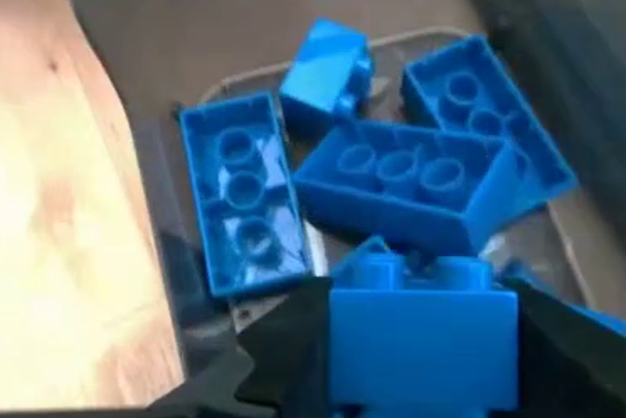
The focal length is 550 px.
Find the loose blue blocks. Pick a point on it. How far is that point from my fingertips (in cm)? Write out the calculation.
Where the fingertips would meet: pixel (428, 298), depth: about 10.9 cm
Loose blue blocks: pixel (411, 176), depth: about 16.4 cm
Ahead = object depth - fingertip depth = 16.4 - 10.9 = 5.5 cm
Right of the fingertips: about 0.0 cm
Down from the fingertips: about -2.7 cm
Distance = sqrt(ahead^2 + right^2 + down^2) = sqrt(5.5^2 + 0.0^2 + (-2.7)^2) = 6.1 cm
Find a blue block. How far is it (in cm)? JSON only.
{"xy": [419, 341], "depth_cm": 8.8}
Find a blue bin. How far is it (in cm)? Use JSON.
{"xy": [135, 0], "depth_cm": 15.6}
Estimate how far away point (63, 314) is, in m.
0.192
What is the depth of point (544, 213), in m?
0.206
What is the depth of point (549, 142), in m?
0.185
